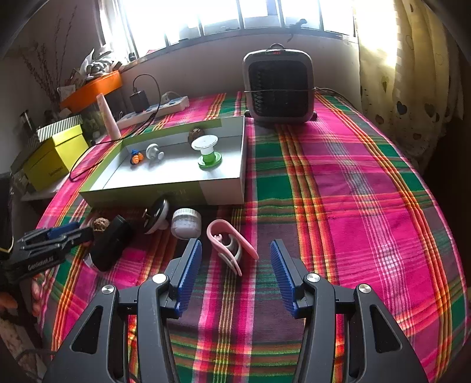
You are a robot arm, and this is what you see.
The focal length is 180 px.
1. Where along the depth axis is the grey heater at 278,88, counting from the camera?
It's 24.3 cm away.
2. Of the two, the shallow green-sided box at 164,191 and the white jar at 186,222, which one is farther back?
The more distant is the shallow green-sided box.
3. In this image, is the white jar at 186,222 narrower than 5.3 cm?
yes
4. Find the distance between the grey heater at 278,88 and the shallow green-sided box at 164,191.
I'd say 22.7 cm.
